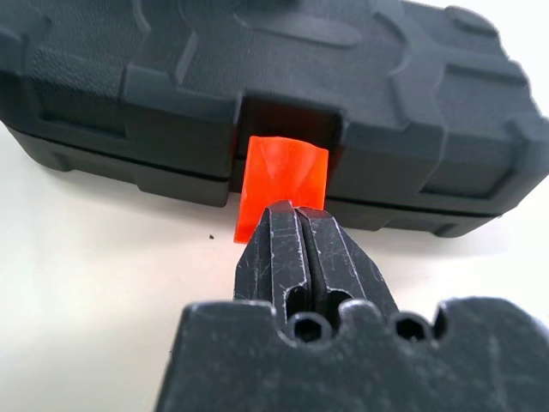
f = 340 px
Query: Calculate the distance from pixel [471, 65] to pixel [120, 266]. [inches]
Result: Just about 6.9 in.
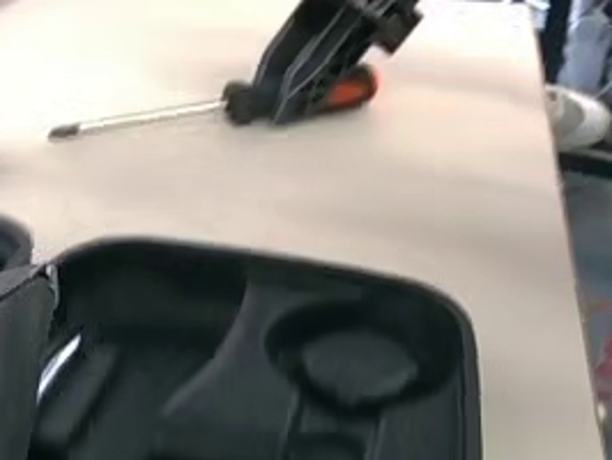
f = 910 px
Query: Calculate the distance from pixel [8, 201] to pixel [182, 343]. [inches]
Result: Just about 6.1 in.
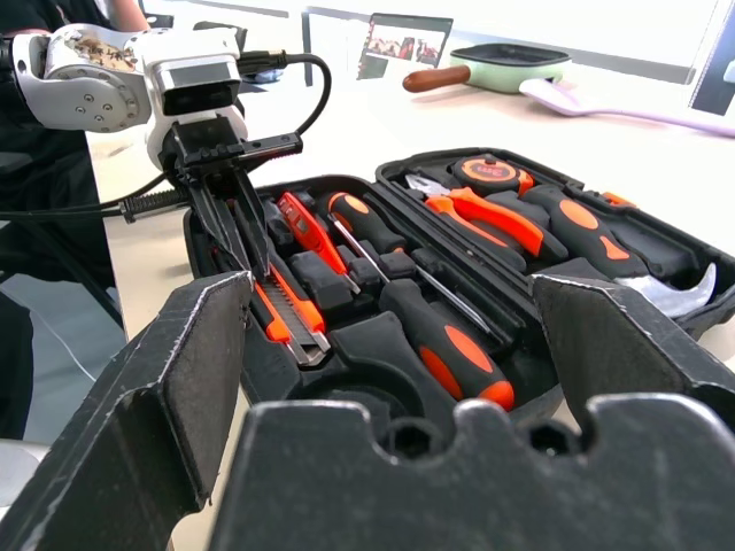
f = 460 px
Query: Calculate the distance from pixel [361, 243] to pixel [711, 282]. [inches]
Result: Just about 8.0 in.
